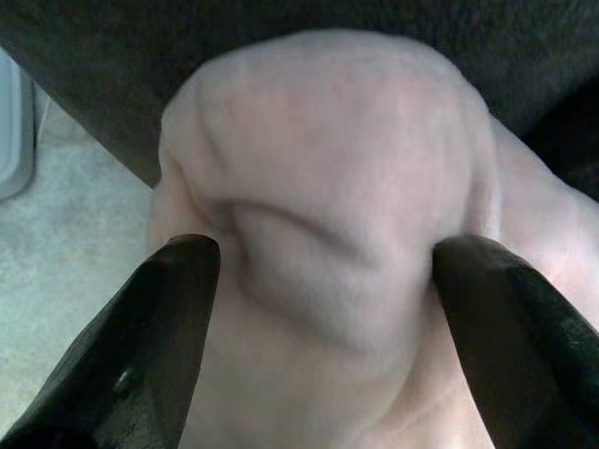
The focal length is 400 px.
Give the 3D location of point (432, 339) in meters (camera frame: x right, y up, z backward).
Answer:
(0.032, -0.028, -0.095)

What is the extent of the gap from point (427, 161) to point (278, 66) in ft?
0.118

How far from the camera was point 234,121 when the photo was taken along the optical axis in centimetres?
7.9

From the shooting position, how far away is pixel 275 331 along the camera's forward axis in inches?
3.69

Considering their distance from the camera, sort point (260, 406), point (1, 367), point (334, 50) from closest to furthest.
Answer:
point (334, 50)
point (260, 406)
point (1, 367)

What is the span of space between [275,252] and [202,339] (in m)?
0.027

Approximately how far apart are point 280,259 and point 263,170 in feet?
0.063

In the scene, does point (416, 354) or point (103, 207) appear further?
point (103, 207)

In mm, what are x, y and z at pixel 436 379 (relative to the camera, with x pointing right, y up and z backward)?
(34, -39, -98)

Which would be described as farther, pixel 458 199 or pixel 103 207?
pixel 103 207

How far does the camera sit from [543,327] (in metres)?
0.062

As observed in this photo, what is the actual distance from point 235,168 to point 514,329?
2.39 inches

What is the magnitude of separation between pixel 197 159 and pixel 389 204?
0.146ft

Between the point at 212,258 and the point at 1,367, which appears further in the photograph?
the point at 1,367

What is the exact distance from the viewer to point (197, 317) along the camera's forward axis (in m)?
0.084

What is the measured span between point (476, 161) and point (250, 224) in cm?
5.6

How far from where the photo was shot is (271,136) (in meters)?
0.077

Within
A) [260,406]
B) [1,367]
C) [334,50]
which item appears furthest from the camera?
[1,367]

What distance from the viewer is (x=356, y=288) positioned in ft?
0.264

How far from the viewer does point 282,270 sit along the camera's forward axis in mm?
85

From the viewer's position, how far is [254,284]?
9.4 cm

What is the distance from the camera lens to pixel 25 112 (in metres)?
0.364

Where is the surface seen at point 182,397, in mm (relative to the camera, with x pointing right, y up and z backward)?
(-23, -34, -76)
